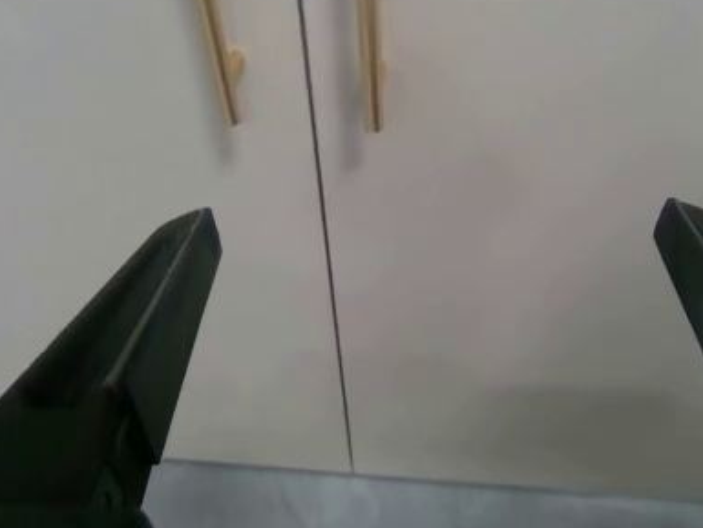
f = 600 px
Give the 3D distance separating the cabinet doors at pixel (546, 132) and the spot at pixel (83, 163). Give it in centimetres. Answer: 28.1 cm
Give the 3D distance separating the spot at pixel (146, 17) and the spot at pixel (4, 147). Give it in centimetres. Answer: 14.2 cm
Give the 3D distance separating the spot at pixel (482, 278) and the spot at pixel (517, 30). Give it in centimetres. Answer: 17.8 cm
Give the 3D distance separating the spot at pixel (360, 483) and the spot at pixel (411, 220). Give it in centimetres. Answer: 49.2 cm
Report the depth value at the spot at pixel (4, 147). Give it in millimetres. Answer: 375 mm
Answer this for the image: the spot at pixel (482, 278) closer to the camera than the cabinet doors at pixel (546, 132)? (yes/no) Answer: no
